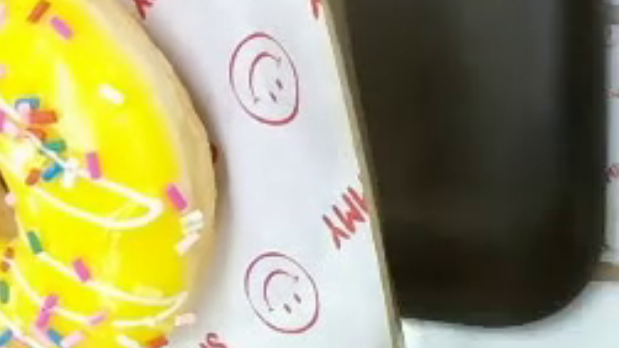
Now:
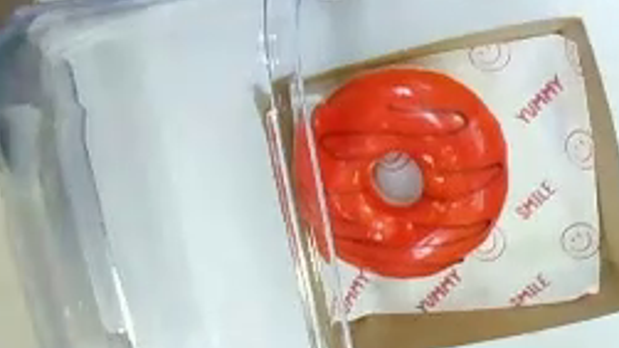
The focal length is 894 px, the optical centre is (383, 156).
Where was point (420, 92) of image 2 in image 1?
hidden
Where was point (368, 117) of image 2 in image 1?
hidden
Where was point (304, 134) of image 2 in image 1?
hidden
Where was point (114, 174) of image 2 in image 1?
hidden
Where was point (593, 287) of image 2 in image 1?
out of view
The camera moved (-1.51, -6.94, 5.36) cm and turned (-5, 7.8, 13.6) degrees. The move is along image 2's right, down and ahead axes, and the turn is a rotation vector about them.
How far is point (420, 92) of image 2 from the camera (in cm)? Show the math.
In image 1: hidden, so can't triangulate
Estimated depth ~ 36.6 cm
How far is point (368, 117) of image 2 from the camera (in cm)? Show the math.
In image 1: hidden, so can't triangulate
Estimated depth ~ 36.7 cm
